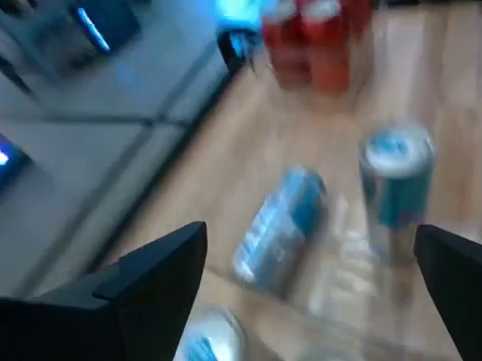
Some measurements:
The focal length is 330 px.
Compute the left/right, up/down and forward/back components of the move to the red can located at (x=323, y=19), in the hand frame. [inches]
1.6 inches right, then 4.5 inches up, then 14.8 inches forward

Closer to the jaws, the soda can located at (x=397, y=156) or is it the silver-blue can located at (x=270, y=250)?
the soda can

